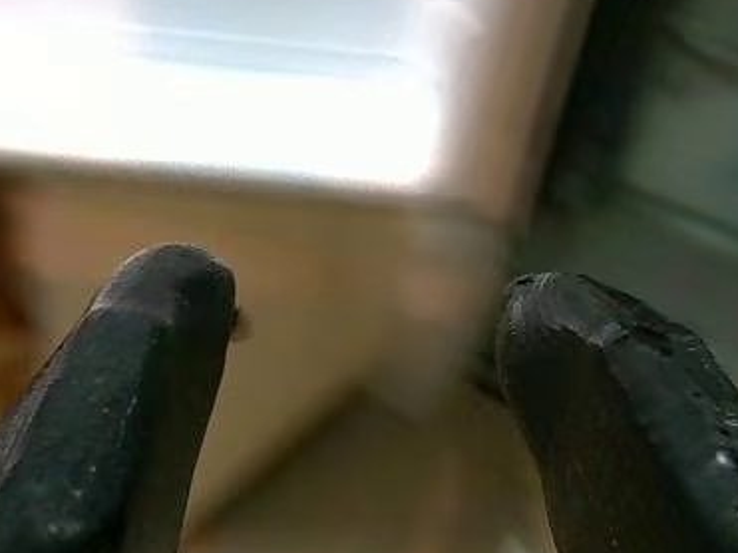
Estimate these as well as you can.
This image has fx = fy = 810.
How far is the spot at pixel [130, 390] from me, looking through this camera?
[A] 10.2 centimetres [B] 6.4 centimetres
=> B
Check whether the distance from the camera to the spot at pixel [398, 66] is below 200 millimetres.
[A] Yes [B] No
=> B
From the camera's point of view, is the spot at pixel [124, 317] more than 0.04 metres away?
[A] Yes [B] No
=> A
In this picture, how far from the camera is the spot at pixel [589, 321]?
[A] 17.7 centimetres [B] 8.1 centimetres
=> B
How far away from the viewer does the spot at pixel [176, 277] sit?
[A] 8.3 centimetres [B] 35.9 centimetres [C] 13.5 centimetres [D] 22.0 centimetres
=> A
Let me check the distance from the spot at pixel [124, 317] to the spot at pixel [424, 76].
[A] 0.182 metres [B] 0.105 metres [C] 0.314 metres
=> C
